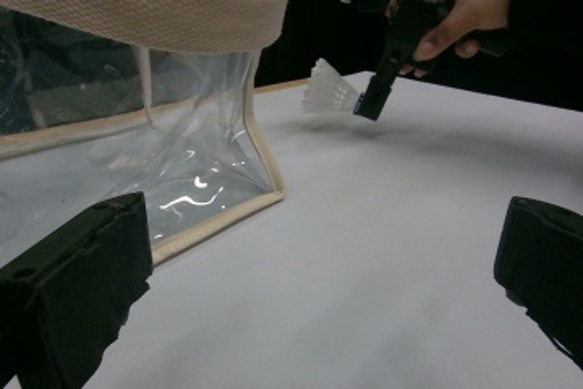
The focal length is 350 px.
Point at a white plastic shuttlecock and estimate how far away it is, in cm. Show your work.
Pixel: (331, 96)
Edges: (307, 83), (357, 98)
Size in the image = √((357 − 307)² + (98 − 83)²) = 52 px
Real size ≈ 5.7 cm
Distance from the camera = focal length × real size ÷ size in the image = 350 × 5.7 ÷ 52 = 38.4 cm
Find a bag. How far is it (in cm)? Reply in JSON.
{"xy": [109, 119], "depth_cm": 41.2}
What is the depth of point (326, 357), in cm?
16.2
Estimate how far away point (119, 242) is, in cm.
7.7
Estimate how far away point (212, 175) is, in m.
0.314
